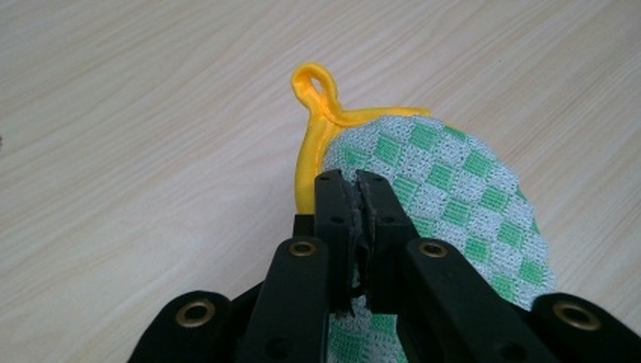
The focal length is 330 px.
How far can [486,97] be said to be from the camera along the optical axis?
0.24 m

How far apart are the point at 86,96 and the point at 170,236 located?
134 millimetres

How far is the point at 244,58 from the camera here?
0.25 meters

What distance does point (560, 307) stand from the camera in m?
0.06

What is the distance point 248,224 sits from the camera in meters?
0.20

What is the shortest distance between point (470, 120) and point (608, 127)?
0.09m

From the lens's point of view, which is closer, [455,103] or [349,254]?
[349,254]

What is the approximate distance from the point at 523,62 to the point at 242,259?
0.820ft

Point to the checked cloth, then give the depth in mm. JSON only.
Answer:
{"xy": [454, 188], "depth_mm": 137}

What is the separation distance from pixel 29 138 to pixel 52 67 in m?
0.06

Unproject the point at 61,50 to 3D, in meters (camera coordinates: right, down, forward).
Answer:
(-0.207, -0.105, 0.260)

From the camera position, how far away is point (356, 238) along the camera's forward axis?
8.8cm

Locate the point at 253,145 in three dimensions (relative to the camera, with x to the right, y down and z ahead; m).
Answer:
(-0.046, -0.024, 0.224)

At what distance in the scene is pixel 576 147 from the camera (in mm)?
221

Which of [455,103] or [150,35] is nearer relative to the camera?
[455,103]

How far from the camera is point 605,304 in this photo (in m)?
0.18

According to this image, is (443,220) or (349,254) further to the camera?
(443,220)

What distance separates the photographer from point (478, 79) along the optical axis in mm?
244
